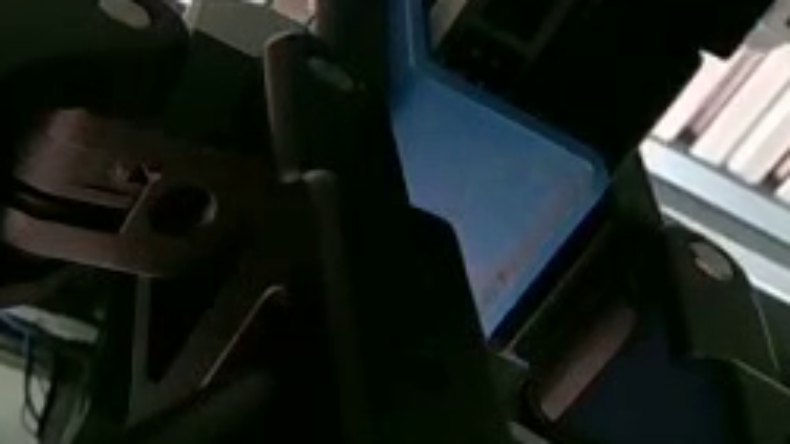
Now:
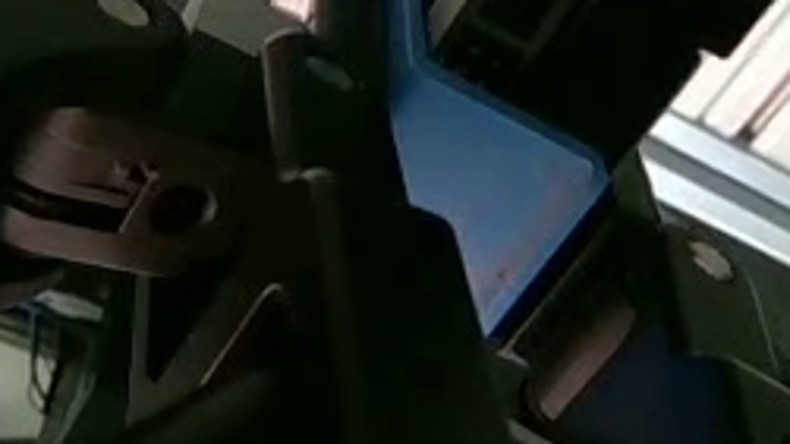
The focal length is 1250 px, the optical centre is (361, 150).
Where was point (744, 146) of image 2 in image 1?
[768, 193]
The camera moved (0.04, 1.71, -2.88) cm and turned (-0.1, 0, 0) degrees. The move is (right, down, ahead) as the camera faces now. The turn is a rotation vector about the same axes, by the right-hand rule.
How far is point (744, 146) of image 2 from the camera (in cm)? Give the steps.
Same point in image 1: (768, 193)
Lens distortion: small
Without the rotation = (768, 193) rotated by (0.1, 0, 0) degrees = (768, 191)
Disparity in y = 191 - 146 = 45 px
Pixels from centre = 191 - 150 = 41 px
Depth = (focal length * move down - pixels from centre * move ahead) / disparity = (1250 * 1.71 - 41 * (-2.88)) / 45 = (2137.5 - (-118.08)) / 45 = 2255.58 / 45 = 50.1 cm
